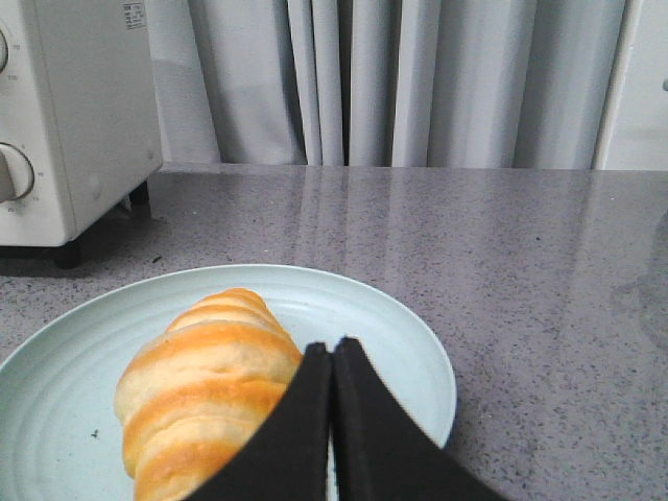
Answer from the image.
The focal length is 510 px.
**Depth estimate for the surface at 449,215, please. In cm, please. Leave out the unit.**
48.4

**camera to the surface at 456,247 longer than camera to the surface at 26,284?**
yes

**Work out how far the surface at 257,177 is from the camera's viewpoint. In cm, please. Leave out the unit.**
59.0

**In terms of distance from the camera, does the surface at 610,133 exceed the surface at 586,482?**
yes

